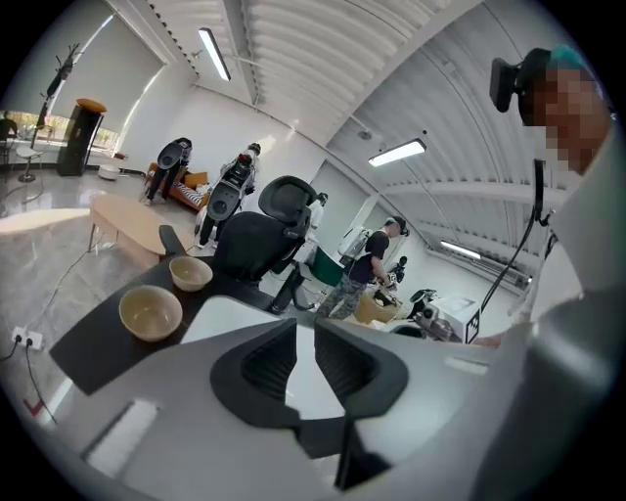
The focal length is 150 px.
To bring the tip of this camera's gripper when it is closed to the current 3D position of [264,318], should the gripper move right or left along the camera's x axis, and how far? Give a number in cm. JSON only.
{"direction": "left", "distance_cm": 14.4}

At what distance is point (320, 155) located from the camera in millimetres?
3152

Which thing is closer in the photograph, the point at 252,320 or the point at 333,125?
the point at 252,320

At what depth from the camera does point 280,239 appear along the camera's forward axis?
0.623 meters

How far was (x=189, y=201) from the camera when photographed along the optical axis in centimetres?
235.3

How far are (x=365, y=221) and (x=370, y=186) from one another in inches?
37.32

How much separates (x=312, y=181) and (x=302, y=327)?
3.451 meters

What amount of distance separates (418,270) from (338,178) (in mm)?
3605

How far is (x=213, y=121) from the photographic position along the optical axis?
2.348m

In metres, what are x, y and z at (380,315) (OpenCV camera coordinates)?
(1.340, 1.286, 2.450)

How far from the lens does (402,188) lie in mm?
2817

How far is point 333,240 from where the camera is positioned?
387.5 cm

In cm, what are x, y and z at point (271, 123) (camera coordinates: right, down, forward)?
(-85.1, -279.1, 272.6)

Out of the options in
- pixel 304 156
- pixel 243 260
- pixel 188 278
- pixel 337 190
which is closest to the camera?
pixel 188 278

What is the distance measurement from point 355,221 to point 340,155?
1.713 m

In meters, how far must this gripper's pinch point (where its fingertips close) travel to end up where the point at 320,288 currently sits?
2.938

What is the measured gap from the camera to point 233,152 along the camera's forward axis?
270.9 centimetres

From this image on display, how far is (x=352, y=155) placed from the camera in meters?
2.956

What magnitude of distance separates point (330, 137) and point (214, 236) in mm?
2828

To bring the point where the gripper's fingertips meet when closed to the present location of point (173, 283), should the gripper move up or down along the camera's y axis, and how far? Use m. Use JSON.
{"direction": "down", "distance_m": 0.045}

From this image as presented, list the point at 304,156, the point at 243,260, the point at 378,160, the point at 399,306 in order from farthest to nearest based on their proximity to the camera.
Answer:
the point at 304,156
the point at 399,306
the point at 378,160
the point at 243,260

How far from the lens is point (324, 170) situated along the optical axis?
132.87 inches

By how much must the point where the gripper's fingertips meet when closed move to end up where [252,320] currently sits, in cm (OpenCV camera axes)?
(-17.1, 16.1, 27.7)

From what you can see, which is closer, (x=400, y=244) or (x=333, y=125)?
(x=333, y=125)

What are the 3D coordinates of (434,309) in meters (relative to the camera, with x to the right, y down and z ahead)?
(0.213, 0.107, 0.195)

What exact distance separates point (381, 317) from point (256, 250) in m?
2.800

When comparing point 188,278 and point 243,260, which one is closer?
point 188,278
